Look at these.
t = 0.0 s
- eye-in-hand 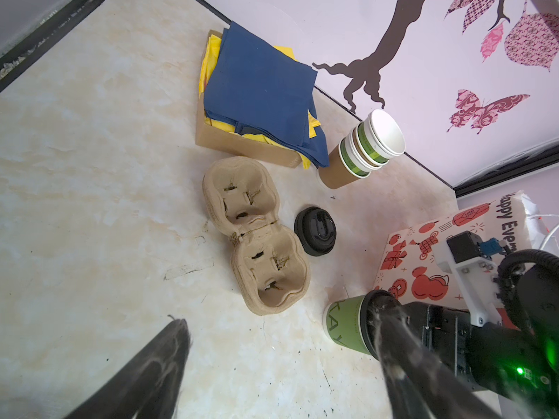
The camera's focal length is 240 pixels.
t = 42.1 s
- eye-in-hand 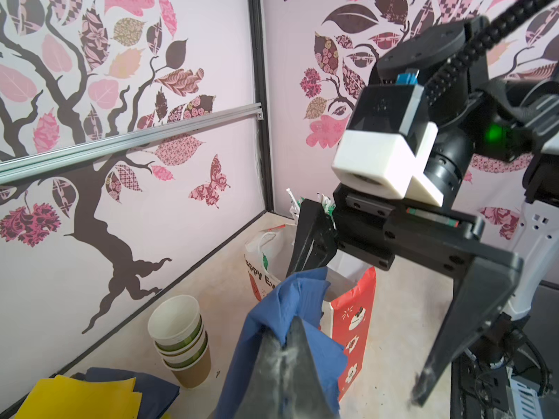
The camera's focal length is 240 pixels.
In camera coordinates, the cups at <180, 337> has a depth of 40.9 cm.
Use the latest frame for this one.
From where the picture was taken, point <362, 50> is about 66.2 cm away.
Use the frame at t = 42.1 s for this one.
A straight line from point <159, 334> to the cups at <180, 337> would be 6.2 cm long.
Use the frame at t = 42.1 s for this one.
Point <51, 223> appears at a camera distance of 50.3 cm.
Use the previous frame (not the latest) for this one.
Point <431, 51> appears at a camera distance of 56.3 cm.
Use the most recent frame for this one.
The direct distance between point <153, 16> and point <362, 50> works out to 55.7 cm.
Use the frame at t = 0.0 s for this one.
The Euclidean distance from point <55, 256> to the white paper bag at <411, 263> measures 53.6 cm.
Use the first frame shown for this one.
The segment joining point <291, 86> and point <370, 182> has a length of 31.1 cm.
